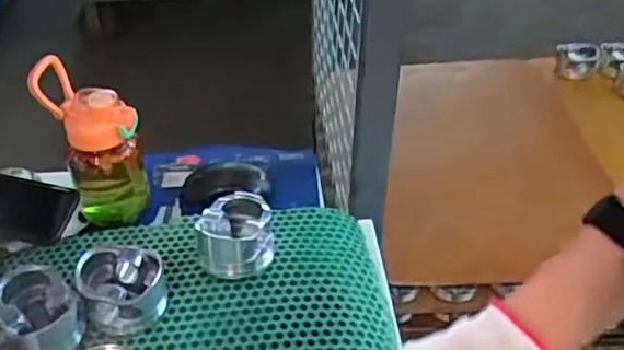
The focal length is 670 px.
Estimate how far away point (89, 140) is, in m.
0.750
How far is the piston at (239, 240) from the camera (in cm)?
73.4
